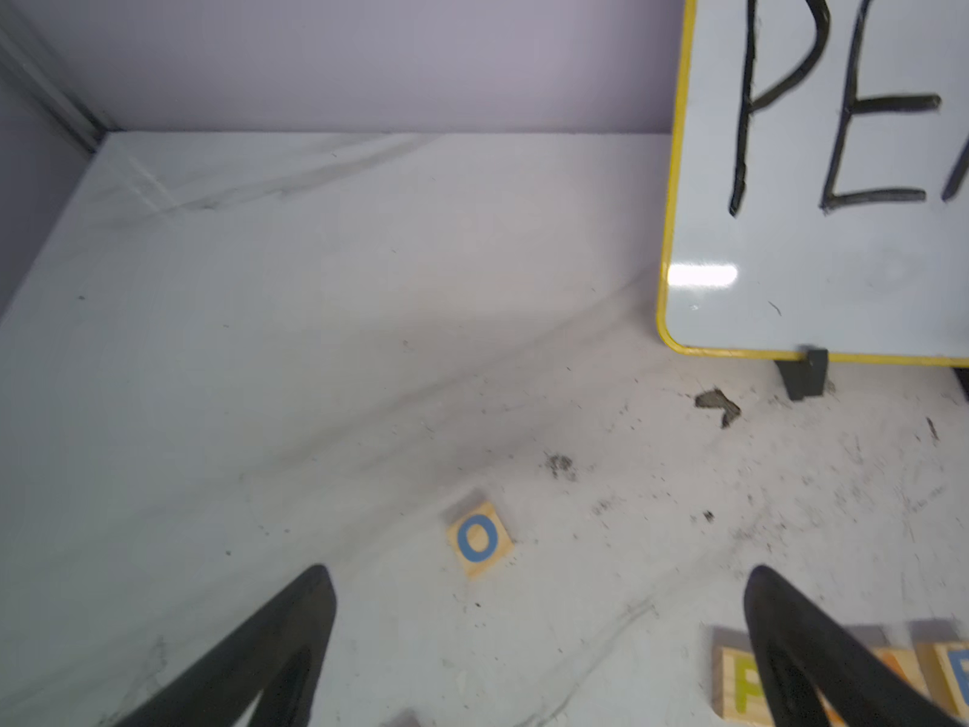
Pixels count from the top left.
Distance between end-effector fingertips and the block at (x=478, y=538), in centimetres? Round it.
Approximately 15 cm
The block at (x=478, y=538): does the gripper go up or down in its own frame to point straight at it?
Down
